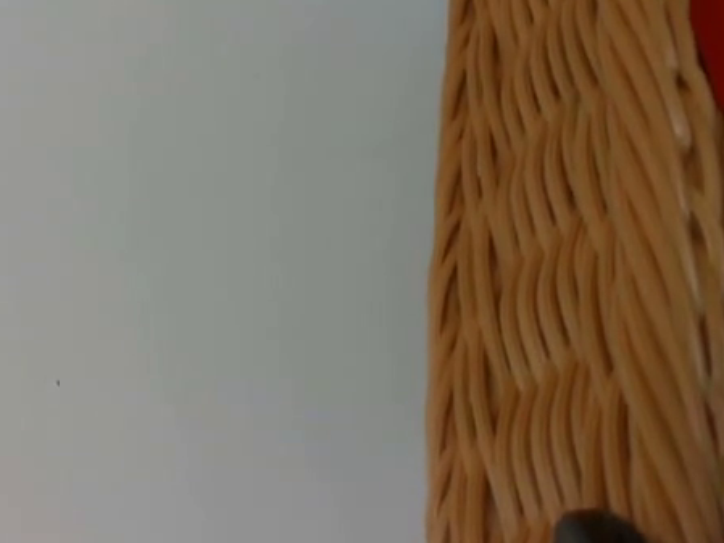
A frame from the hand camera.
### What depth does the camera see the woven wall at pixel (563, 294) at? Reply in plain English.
From the lens, the woven wall at pixel (563, 294) is about 15.6 centimeters away.

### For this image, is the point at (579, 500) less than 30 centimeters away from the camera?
yep

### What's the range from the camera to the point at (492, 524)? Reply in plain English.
From the lens, the point at (492, 524) is about 16.0 centimeters away.

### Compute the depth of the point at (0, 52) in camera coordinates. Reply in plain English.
Seen from the camera, the point at (0, 52) lies at a depth of 25.2 centimeters.

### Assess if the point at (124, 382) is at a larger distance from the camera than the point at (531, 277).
yep

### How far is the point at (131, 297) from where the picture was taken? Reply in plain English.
Seen from the camera, the point at (131, 297) lies at a depth of 25.8 centimeters.

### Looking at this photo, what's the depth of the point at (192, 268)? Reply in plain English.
In this image, the depth of the point at (192, 268) is roughly 26.9 centimeters.

